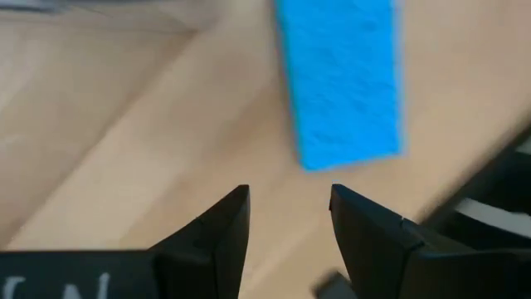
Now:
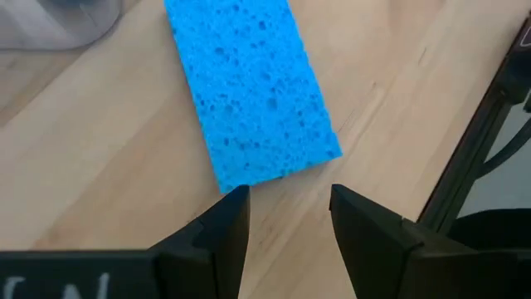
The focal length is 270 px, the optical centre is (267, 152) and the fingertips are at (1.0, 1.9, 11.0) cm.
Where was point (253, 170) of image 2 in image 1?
[332, 158]
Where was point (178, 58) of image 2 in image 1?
[284, 49]
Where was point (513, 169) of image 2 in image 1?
out of view
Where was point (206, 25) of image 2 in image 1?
[316, 24]
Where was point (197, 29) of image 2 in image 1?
[307, 27]
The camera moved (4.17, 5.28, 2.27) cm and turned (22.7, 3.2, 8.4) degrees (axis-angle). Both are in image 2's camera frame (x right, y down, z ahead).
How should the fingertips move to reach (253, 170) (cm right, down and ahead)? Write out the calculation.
In image 1: (332, 158)
Lens distortion: small
Corrected for the turn = (332, 158) rotated by (-22.7, -3.2, -8.4) degrees = (329, 261)
Parallax in y = 261 - 170 = 91 px
Pixels from centre = 261 - 152 = 109 px
Depth = (focal length · move down - pixels from centre · move ahead) / parallax = (270 · 5.28 - 109 · 2.27) / 91 = (1425.6 - 247.43) / 91 = 1178.17 / 91 = 12.9 cm
Right of the camera = (x - centre x) · depth / focal length = (253 - 267) · 12.9 / 270 = -0.7 cm
Down from the camera = (y - centre y) · depth / focal length = (170 - 152) · 12.9 / 270 = 0.9 cm
Offset = (right, down, depth) - fingertips = (-0.7, 0.9, 12.9) - (1.0, 1.9, 11.0) = (-1.7, -1.0, 1.9) cm
Between the fingers? no
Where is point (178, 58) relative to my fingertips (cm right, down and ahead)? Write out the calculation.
In image 1: (284, 49)
Lens distortion: small
Corrected for the turn = (284, 49) rotated by (-22.7, -3.2, -8.4) degrees = (262, 160)
Parallax in y = 160 - 58 = 102 px
Pixels from centre = 160 - 152 = 8 px
Depth = (focal length · move down - pixels from centre · move ahead) / parallax = (270 · 5.28 - 8 · 2.27) / 102 = (1425.6 - 18.16) / 102 = 1407.44 / 102 = 13.8 cm
Right of the camera = (x - centre x) · depth / focal length = (178 - 267) · 13.8 / 270 = -4.5 cm
Down from the camera = (y - centre y) · depth / focal length = (58 - 152) · 13.8 / 270 = -4.8 cm
Offset = (right, down, depth) - fingertips = (-4.5, -4.8, 13.8) - (1.0, 1.9, 11.0) = (-5.5, -6.7, 2.8) cm
Between the fingers? no
